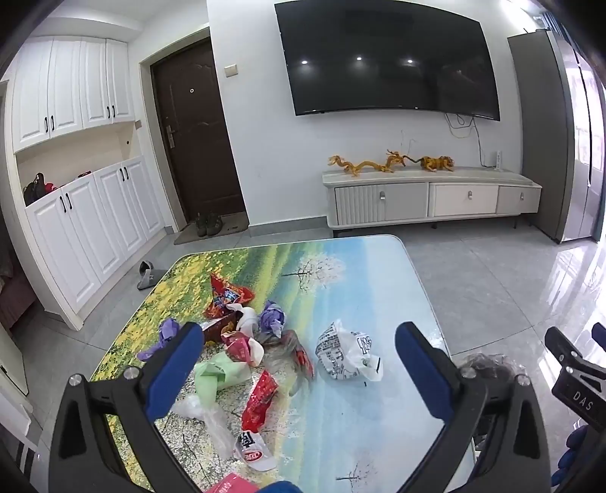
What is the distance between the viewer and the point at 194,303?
42.1 centimetres

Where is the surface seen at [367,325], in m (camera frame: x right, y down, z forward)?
(0.097, 0.099, 0.313)

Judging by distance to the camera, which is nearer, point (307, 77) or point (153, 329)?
point (153, 329)

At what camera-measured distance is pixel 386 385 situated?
0.227 meters

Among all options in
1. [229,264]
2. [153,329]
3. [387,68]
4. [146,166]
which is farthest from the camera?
[146,166]

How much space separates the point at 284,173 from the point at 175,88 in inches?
64.74

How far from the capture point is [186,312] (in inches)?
15.75

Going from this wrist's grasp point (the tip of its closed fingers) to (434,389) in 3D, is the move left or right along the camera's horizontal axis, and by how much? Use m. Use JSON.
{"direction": "right", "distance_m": 0.049}

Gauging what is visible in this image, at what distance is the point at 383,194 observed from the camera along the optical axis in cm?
124.6

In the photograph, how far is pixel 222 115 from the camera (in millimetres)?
1838

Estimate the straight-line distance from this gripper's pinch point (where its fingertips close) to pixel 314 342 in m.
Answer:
0.195

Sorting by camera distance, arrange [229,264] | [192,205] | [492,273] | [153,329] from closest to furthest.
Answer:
[153,329] < [229,264] < [492,273] < [192,205]

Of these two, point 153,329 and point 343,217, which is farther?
point 343,217

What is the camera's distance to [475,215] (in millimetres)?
1250

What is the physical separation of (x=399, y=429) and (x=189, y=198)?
104.25 inches

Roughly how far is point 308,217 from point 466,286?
1.154 m

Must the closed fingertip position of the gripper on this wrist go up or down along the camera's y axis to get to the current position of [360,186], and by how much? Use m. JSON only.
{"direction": "up", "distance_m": 0.423}

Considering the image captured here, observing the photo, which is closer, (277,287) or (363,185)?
(277,287)

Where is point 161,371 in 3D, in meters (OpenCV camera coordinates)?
(-0.049, 0.041, 0.065)

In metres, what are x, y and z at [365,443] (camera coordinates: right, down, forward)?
(0.067, 0.189, 0.172)

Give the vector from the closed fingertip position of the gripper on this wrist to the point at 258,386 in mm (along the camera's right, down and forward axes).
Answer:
(-43, 103, 85)

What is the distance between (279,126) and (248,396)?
4.941ft

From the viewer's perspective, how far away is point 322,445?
17.9cm

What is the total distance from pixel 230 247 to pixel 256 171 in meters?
0.591

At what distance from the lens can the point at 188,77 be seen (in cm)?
161.9

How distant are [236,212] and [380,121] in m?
1.668

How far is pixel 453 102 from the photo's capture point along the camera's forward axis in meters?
1.066
